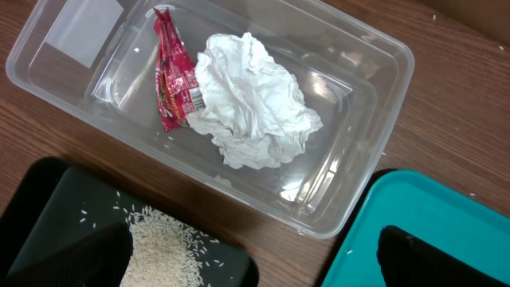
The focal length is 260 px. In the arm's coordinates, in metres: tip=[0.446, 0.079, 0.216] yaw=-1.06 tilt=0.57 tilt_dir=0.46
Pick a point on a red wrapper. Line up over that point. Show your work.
Red wrapper: at (178, 91)
Spot straight below the gripper: (248, 200)
Gap right in the picture: about -0.082 m
Gap up in the picture: about 0.117 m
Picture right, in the arm's axes = (cos(yaw), sin(yaw)) = (cos(-1.06), sin(-1.06)) = (0.489, -0.872)
Picture up, in the arm's axes = (-sin(yaw), cos(yaw)) = (0.872, 0.489)
Move = gap right * picture right + gap up * picture up = -0.082 * (0.489, -0.872) + 0.117 * (0.872, 0.489) = (0.062, 0.129) m
Target = tip + move = (0.446, 0.079) + (0.062, 0.129) = (0.508, 0.208) m
Distance to move = sqrt(0.062^2 + 0.129^2) = 0.143 m
Lined up before moving (within 0.02 m)? 0.143 >= 0.02, so no
